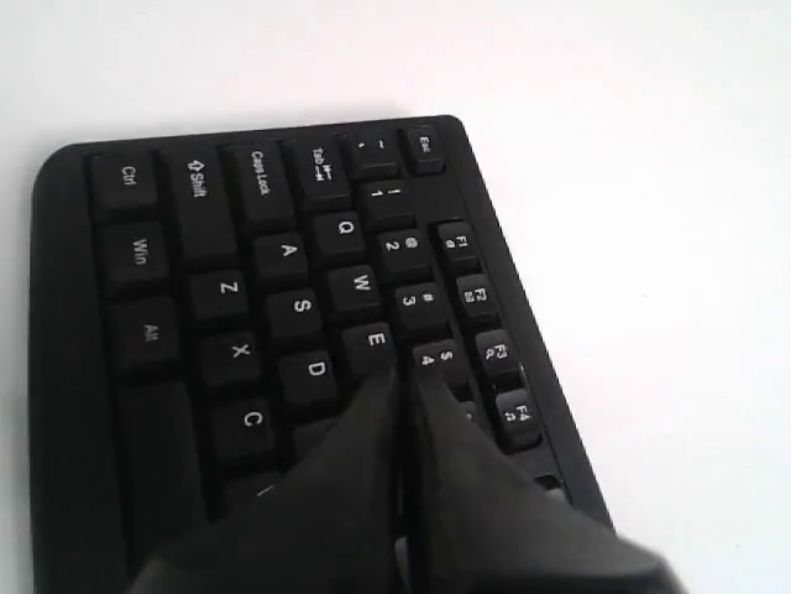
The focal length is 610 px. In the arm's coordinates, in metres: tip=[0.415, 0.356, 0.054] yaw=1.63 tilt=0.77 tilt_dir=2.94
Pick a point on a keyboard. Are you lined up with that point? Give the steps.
Keyboard: pixel (224, 279)
Spot straight below the gripper: (336, 468)
Offset right in the picture ≈ -0.038 m
Offset up in the picture ≈ 0.048 m
Picture right, in the arm's axes = (cos(yaw), sin(yaw)) = (cos(1.63), sin(1.63)) = (-0.059, 0.998)
Picture up, in the arm's axes = (-sin(yaw), cos(yaw)) = (-0.998, -0.059)
Move = offset right * picture right + offset up * picture up = -0.038 * (-0.059, 0.998) + 0.048 * (-0.998, -0.059) = (-0.046, -0.041) m
New position = tip + move = (0.415, 0.356) + (-0.046, -0.041) = (0.369, 0.315) m
Length of the move = sqrt((-0.046)^2 + (-0.041)^2) = 0.062 m
Lined up (within 0.02 m)? 0.062 >= 0.02, so no
